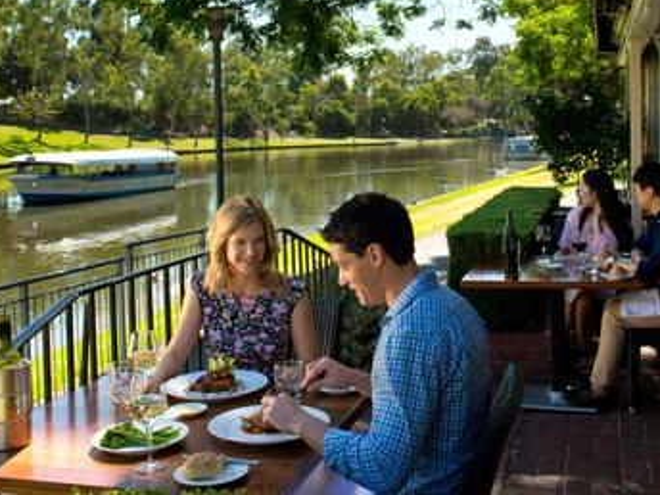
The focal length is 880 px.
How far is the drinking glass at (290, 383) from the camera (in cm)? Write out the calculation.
Opposite edges: (295, 358), (295, 400)
Physical size: about 12.5 cm
Size in the image = 400 - 358 = 42 px
Depth = focal length * physical size / size in the image = 880 * 12.5 / 42 = 261.9 cm
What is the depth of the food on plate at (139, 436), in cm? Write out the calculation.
Opposite edges: (99, 438), (180, 430)
Physical size: about 22.7 cm
Size in the image = sqrt((180 - 99)^2 + (438 - 430)^2) = 81 px
Depth = focal length * physical size / size in the image = 880 * 22.7 / 81 = 246.6 cm
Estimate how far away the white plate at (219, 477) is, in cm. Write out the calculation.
Opposite edges: (173, 477), (253, 466)
Physical size: about 20.1 cm
Size in the image = sqrt((253 - 173)^2 + (477 - 466)^2) = 81 px
Depth = focal length * physical size / size in the image = 880 * 20.1 / 81 = 218.4 cm
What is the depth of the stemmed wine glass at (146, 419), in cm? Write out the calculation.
Opposite edges: (150, 385), (143, 472)
Physical size: about 23.2 cm
Size in the image = sqrt((150 - 143)^2 + (472 - 385)^2) = 87 px
Depth = focal length * physical size / size in the image = 880 * 23.2 / 87 = 234.7 cm
